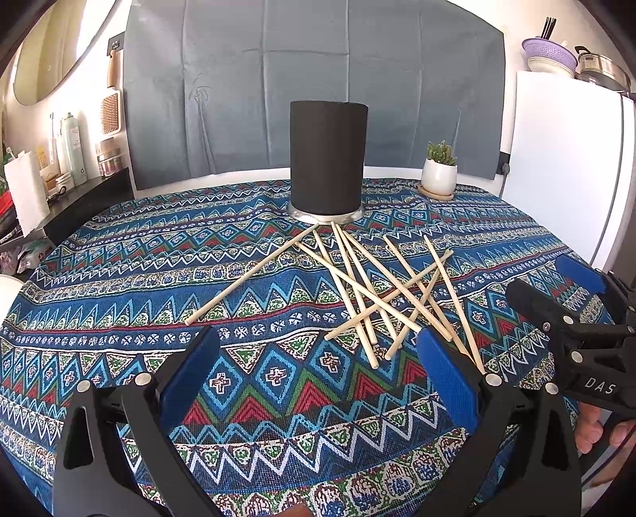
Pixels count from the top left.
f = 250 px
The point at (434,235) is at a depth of 31 cm.
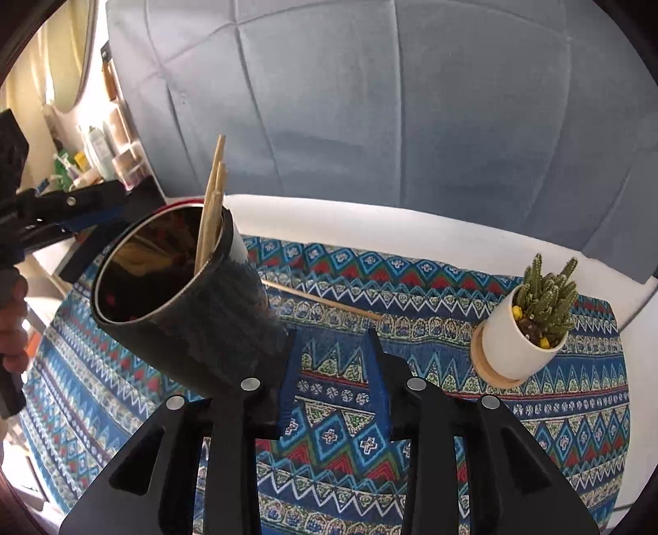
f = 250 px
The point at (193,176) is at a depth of 46 cm.
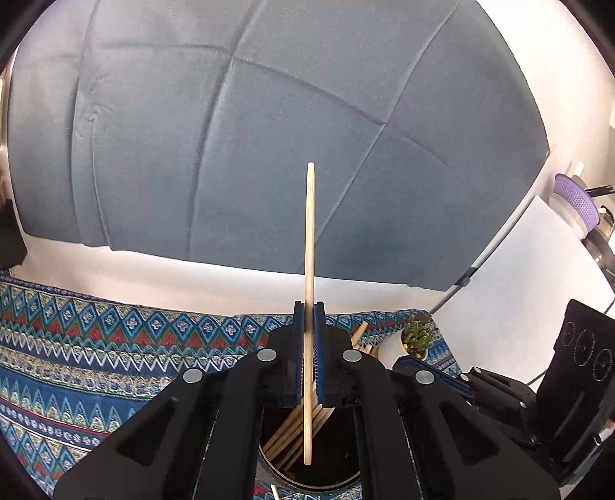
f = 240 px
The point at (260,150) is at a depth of 28 cm.
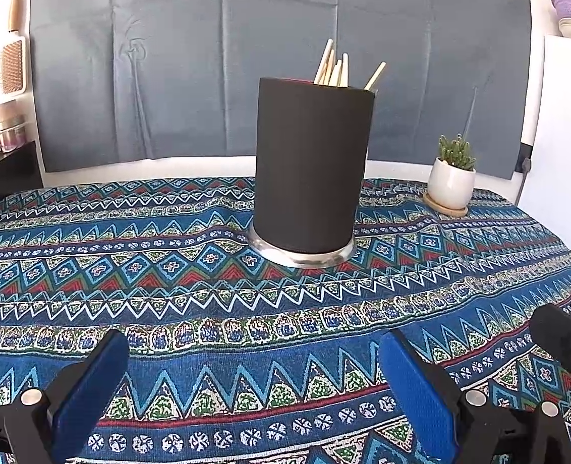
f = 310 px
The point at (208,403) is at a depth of 16 cm.
